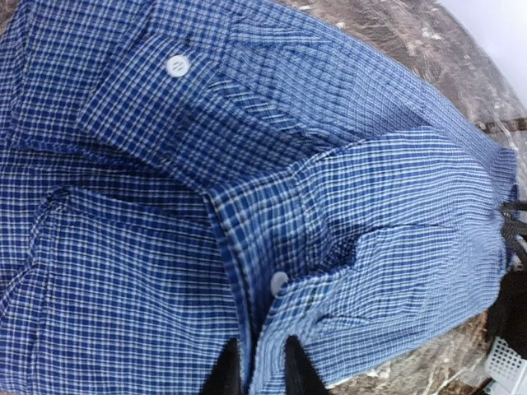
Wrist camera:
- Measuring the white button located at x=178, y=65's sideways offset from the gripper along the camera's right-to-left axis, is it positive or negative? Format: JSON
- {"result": "positive"}
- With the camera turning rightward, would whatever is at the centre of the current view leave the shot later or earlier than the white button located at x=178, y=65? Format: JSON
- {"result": "later"}
